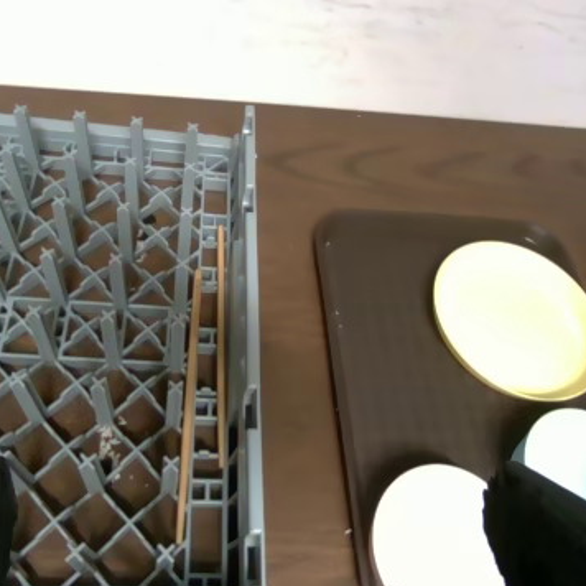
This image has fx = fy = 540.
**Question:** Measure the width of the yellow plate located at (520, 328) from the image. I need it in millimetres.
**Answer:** 182 millimetres.

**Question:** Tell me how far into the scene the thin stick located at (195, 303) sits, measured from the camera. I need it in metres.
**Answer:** 0.493 metres.

